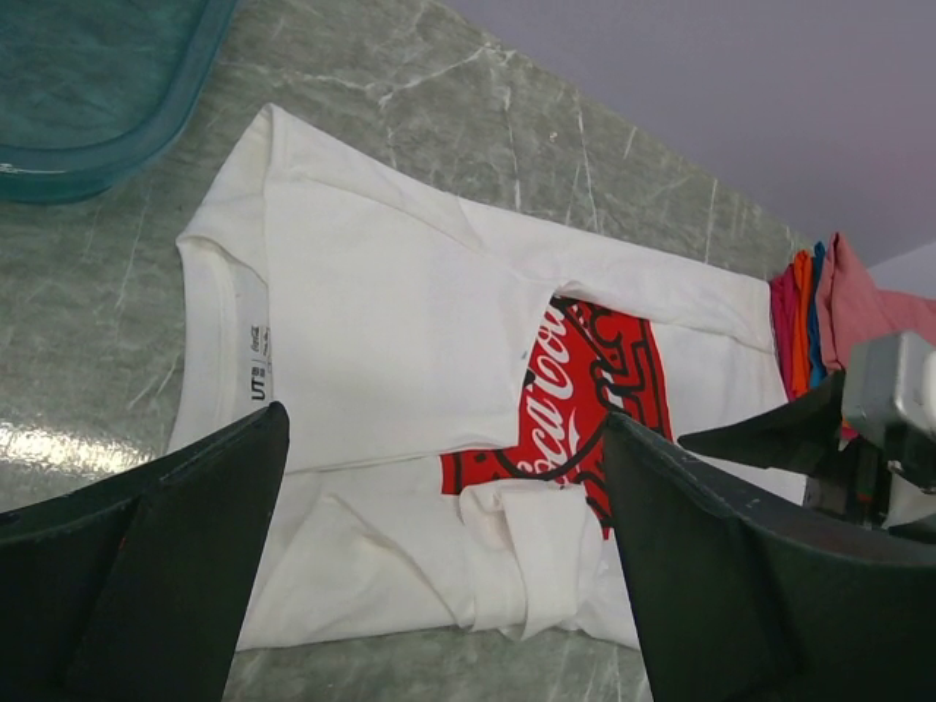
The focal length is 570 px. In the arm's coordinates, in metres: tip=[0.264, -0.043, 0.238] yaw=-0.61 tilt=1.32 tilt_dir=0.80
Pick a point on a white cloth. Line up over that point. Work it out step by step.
White cloth: pixel (359, 296)
Spot straight below the gripper: (244, 511)
Gap right in the image ≈ 0.055 m
Gap up in the image ≈ 0.153 m
Image right, in the arm's axes = (cos(yaw), sin(yaw)) = (cos(-0.61), sin(-0.61)) = (0.820, -0.573)
Image up, in the arm's axes = (-sin(yaw), cos(yaw)) = (0.573, 0.820)
Move = gap right × image right + gap up × image up = 0.055 × (0.820, -0.573) + 0.153 × (0.573, 0.820) = (0.133, 0.094) m
Goal = tip + move = (0.264, -0.043) + (0.133, 0.094) = (0.397, 0.051) m
Distance to move = √(0.133² + 0.094²) = 0.163 m
Lined up already (within 0.02 m)? 0.163 ≥ 0.02, so no
